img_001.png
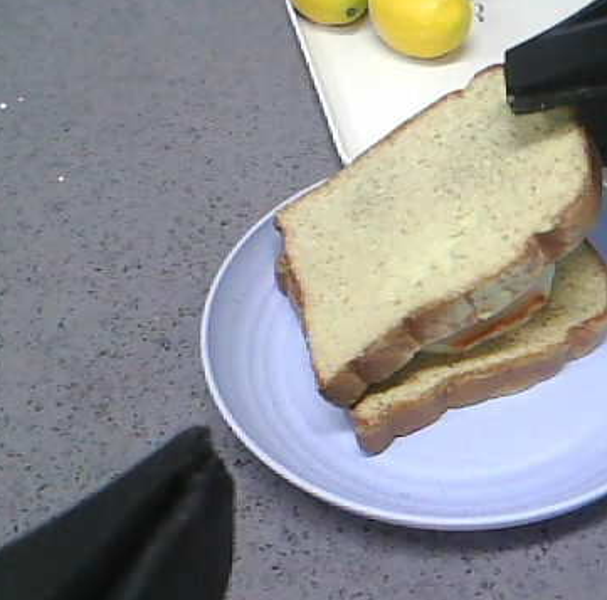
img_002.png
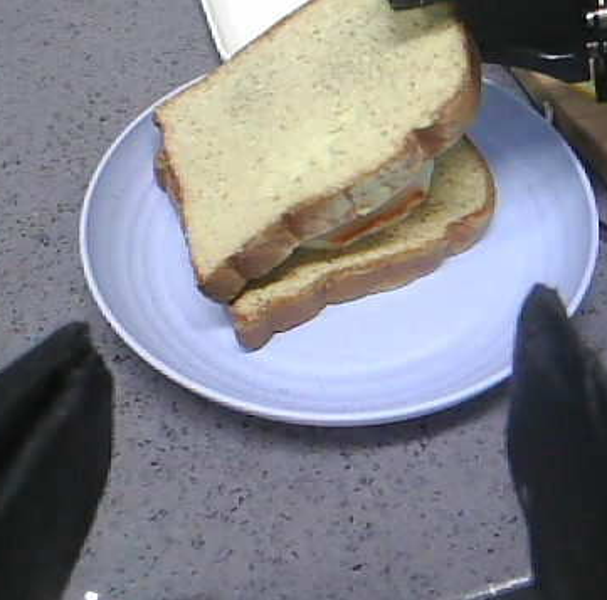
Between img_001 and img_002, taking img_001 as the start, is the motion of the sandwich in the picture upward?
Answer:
Yes.
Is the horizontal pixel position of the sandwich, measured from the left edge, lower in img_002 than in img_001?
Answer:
Yes.
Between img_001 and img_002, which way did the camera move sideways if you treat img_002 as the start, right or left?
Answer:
Left.
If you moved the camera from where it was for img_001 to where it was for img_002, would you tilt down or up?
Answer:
Down.
